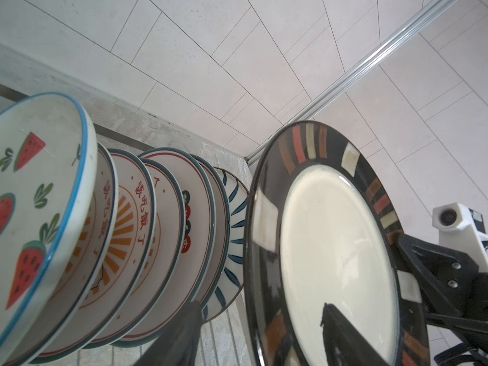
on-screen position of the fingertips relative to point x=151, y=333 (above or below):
above
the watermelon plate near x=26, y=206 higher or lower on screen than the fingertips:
higher
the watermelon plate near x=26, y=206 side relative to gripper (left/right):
left
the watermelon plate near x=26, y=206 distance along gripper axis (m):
0.059
